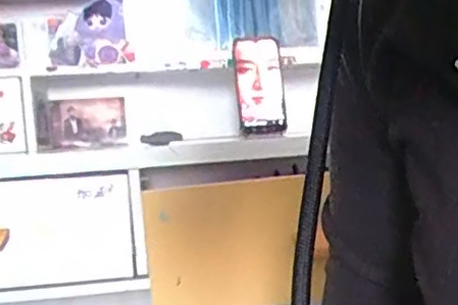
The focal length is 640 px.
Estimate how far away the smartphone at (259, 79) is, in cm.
101.5
